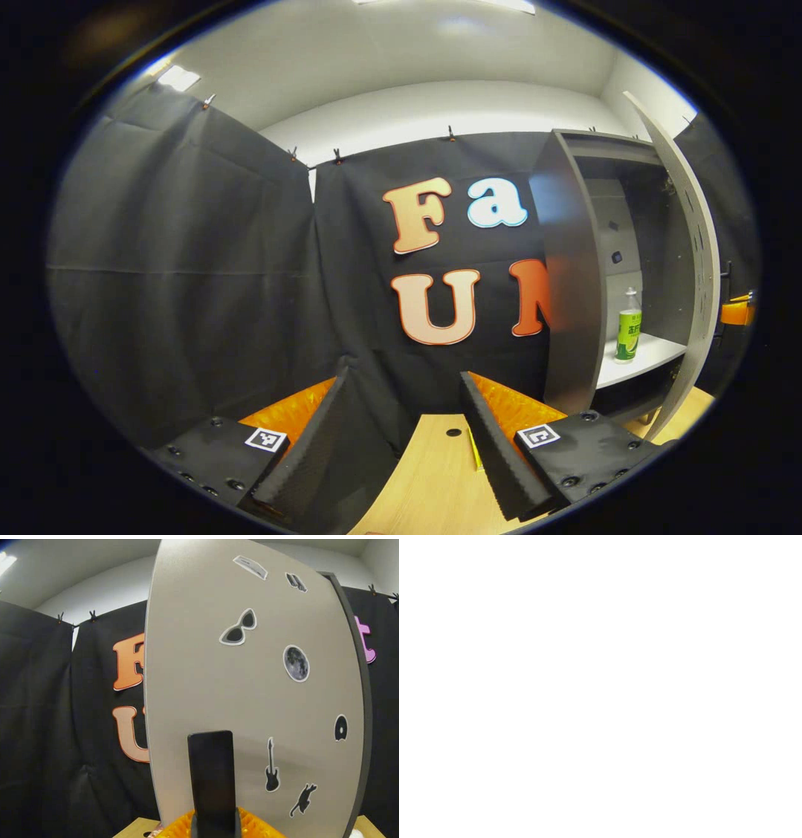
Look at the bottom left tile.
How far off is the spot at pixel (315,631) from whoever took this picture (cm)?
15.2 cm
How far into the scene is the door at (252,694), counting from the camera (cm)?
13.8 cm
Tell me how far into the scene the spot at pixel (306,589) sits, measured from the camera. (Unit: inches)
6.3 in
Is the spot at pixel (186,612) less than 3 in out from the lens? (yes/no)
no
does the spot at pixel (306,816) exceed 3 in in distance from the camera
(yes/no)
yes
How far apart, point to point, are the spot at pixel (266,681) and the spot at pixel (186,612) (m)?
0.081 m
